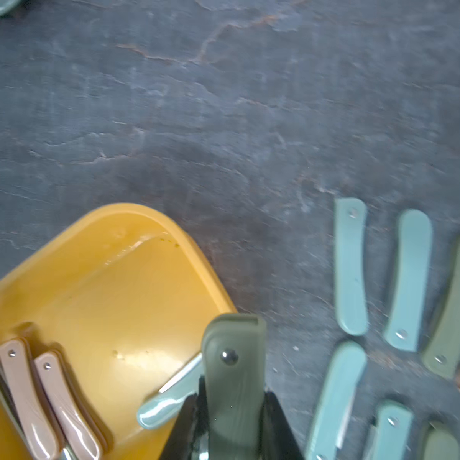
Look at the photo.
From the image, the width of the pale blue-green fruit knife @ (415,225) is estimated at 0.024 m.
